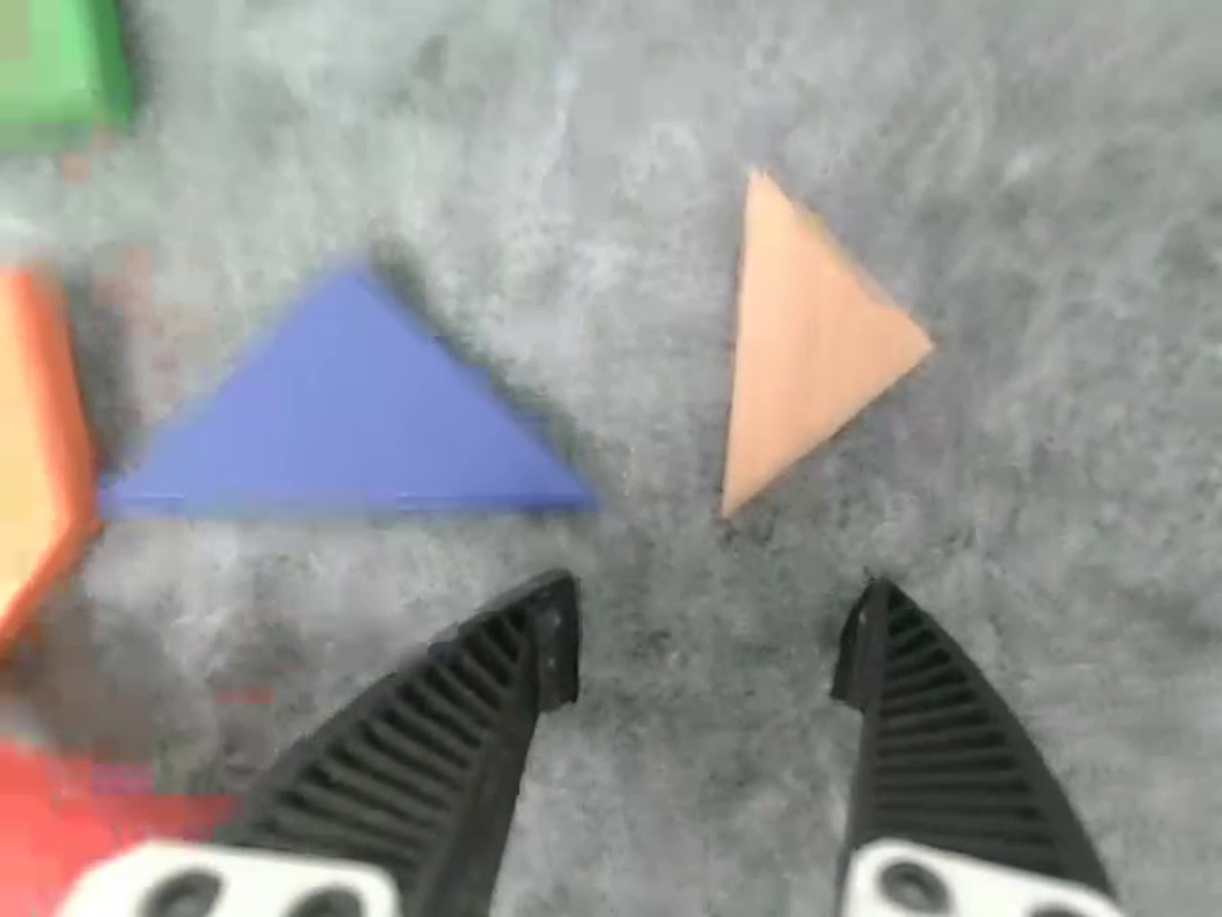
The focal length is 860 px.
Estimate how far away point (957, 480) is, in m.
0.12
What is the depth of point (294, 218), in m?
0.12
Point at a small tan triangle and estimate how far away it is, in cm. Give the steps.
Pixel: (814, 342)
Edge pixels: (735, 343), (925, 358)
Span in pixels = sqrt((925 - 735)^2 + (358 - 343)^2) = 191 px
Actual span: about 2.4 cm
Depth = focal length * actual span / span in pixels = 860 * 2.4 / 191 = 10.8 cm
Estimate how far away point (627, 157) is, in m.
0.12
